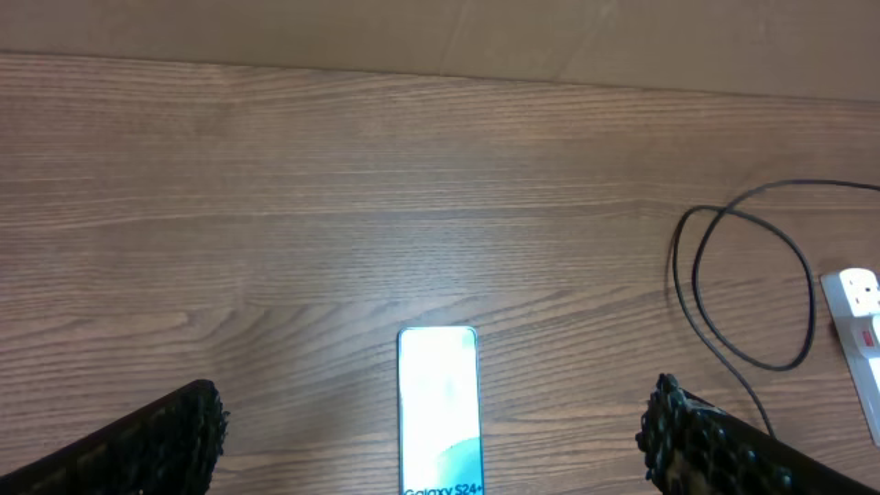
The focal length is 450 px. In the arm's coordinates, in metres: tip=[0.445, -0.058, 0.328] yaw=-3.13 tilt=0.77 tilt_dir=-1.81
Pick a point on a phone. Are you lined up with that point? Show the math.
Phone: at (437, 366)
Going straight down, the gripper lands at: (351, 385)
Gap right in the picture ≈ 0.077 m
Gap up in the picture ≈ 0.018 m
Picture right, in the arm's axes = (cos(yaw), sin(yaw)) = (cos(-3.13), sin(-3.13)) = (-1.000, -0.012)
Picture up, in the arm's axes = (-sin(yaw), cos(yaw)) = (0.012, -1.000)
Move = gap right × picture right + gap up × picture up = 0.077 × (-1.000, -0.012) + 0.018 × (0.012, -1.000) = (-0.077, -0.019) m
Goal = tip + move = (0.445, -0.058) + (-0.077, -0.019) = (0.368, -0.077) m
Length of the move = √((-0.077)² + (-0.019)²) = 0.079 m
Lined up (within 0.02 m)? 0.079 ≥ 0.02, so no
